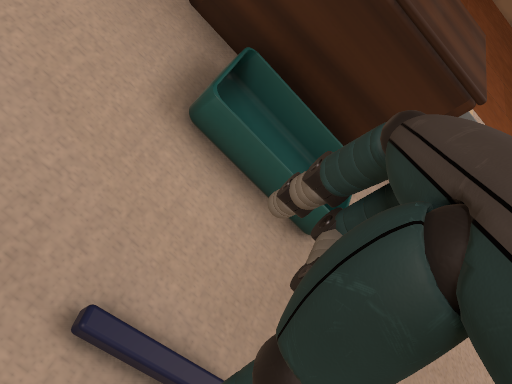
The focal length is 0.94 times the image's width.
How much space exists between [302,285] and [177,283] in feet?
0.680

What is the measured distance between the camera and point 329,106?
42.6 centimetres

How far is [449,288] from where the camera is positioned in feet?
0.240

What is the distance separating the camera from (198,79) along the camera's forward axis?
375mm

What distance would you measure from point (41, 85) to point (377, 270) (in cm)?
26.0

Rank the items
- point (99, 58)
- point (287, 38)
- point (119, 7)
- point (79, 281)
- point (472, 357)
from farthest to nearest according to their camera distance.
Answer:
point (472, 357) > point (287, 38) > point (119, 7) > point (99, 58) > point (79, 281)

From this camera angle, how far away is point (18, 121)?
26.1 centimetres

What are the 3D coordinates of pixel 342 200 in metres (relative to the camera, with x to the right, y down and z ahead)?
(0.027, 0.003, 0.151)

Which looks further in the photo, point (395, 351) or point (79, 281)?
point (79, 281)

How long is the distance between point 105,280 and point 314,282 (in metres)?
0.196

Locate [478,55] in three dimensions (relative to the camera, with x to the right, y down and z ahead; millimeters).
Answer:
(194, -119, 419)

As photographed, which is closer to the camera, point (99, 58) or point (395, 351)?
point (395, 351)

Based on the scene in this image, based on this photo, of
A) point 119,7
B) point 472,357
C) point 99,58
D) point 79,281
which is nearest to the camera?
point 79,281

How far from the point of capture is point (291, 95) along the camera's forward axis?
15.49 inches

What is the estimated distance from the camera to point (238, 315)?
305mm

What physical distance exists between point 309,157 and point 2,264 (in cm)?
26.7

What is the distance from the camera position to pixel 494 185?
7.4cm

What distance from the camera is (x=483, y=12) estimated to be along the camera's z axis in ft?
17.323

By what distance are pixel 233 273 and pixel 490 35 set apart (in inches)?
218.97

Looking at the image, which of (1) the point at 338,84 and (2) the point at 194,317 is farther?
(1) the point at 338,84

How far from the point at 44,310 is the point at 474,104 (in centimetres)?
33.9

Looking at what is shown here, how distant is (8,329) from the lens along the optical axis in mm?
216

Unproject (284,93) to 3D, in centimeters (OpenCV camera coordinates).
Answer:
(2.3, -8.1, 39.5)
